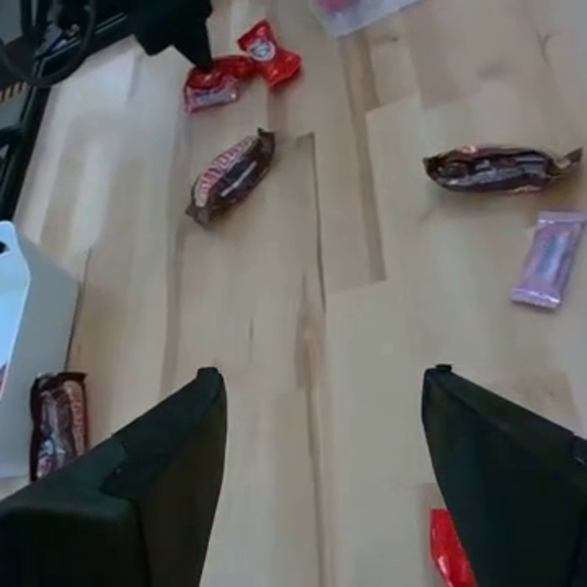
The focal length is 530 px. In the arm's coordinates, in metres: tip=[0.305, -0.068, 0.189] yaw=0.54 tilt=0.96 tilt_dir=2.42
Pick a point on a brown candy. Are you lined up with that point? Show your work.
Brown candy: at (514, 170)
Spot straight below the gripper: (458, 525)
Offset right in the image ≈ 0.069 m
Offset up in the image ≈ 0.189 m
Image right, in the arm's axes = (cos(yaw), sin(yaw)) = (cos(0.54), sin(0.54)) = (0.858, 0.514)
Image up, in the arm's axes = (-sin(yaw), cos(yaw)) = (-0.514, 0.858)
Move = offset right * image right + offset up * image up = 0.069 * (0.858, 0.514) + 0.189 * (-0.514, 0.858) = (-0.038, 0.198) m
Target = tip + move = (0.305, -0.068) + (-0.038, 0.198) = (0.267, 0.130) m
Length of the move = sqrt((-0.038)^2 + 0.198^2) = 0.202 m
Lined up (within 0.02 m)? 0.202 >= 0.02, so no
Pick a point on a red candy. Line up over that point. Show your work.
Red candy: at (279, 64)
Spot straight below the gripper: (458, 525)
Offset right in the image ≈ -0.084 m
Offset up in the image ≈ 0.386 m
Image right, in the arm's axes = (cos(yaw), sin(yaw)) = (cos(0.54), sin(0.54)) = (0.858, 0.514)
Image up, in the arm's axes = (-sin(yaw), cos(yaw)) = (-0.514, 0.858)
Move = offset right * image right + offset up * image up = -0.084 * (0.858, 0.514) + 0.386 * (-0.514, 0.858) = (-0.270, 0.288) m
Target = tip + move = (0.305, -0.068) + (-0.270, 0.288) = (0.035, 0.220) m
Length of the move = sqrt((-0.270)^2 + 0.288^2) = 0.395 m
Lined up before the move (within 0.02 m)? 0.395 >= 0.02, so no
